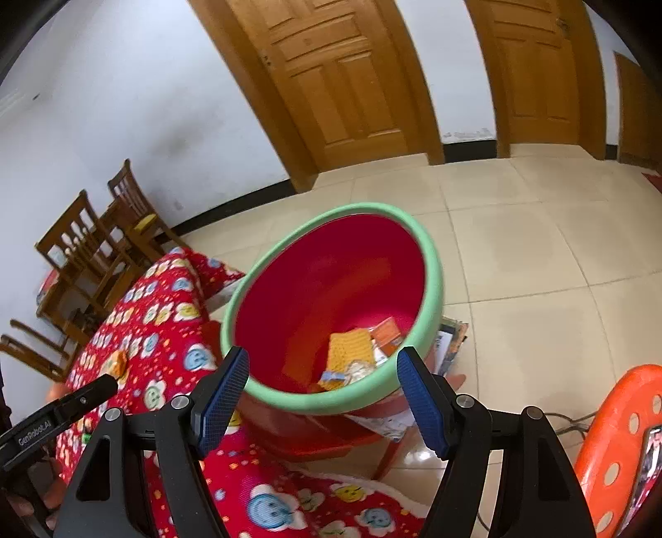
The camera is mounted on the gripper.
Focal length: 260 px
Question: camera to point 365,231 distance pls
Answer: Somewhere near 320 mm.

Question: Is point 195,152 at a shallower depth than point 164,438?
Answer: nope

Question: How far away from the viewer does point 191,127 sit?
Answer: Roughly 1342 mm from the viewpoint.

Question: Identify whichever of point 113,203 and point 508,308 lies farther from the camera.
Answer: Point 113,203 sits farther back.

